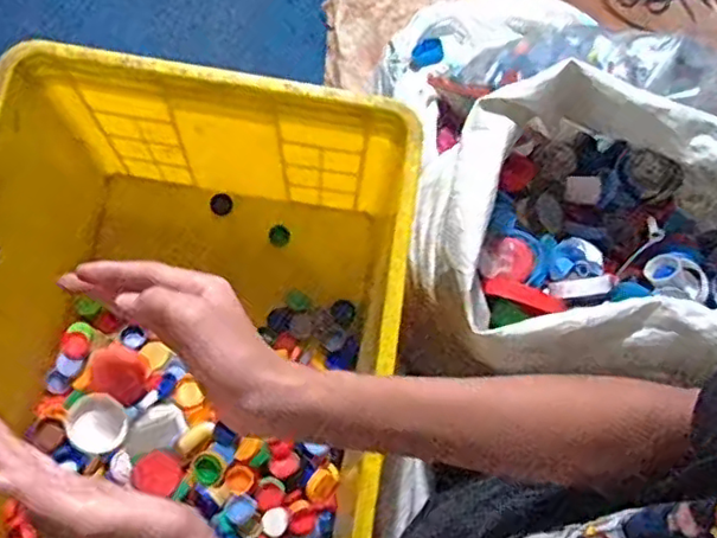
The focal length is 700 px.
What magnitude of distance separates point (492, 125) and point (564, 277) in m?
0.200

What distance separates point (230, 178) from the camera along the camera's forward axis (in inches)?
37.31

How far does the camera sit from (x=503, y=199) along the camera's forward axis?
0.830 meters

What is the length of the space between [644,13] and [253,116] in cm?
150.6

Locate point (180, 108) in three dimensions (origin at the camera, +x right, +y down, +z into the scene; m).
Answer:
(-0.194, -0.175, 0.767)

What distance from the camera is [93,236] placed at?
1005 mm

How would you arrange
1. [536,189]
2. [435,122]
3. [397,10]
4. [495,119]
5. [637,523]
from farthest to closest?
[397,10]
[435,122]
[536,189]
[495,119]
[637,523]

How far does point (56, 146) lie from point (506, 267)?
1.933ft

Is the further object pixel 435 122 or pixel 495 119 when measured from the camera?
pixel 435 122

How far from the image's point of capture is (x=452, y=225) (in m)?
0.666

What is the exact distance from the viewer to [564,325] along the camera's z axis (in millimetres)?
657

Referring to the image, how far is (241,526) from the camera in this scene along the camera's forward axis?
808 millimetres

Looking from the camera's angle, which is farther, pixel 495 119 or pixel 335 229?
pixel 335 229

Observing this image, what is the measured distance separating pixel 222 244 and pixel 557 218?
475mm

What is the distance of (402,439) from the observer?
1.442 feet

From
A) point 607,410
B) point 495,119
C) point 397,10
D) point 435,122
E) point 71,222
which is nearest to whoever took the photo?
point 607,410

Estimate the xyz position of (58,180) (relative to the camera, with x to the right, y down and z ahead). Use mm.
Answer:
(-399, -117, 934)

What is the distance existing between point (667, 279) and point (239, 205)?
565mm

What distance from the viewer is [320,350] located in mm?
928

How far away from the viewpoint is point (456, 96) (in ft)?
3.858

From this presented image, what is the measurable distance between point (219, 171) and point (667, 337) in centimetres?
57.8

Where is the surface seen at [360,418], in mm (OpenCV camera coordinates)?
(1, 92, 432)
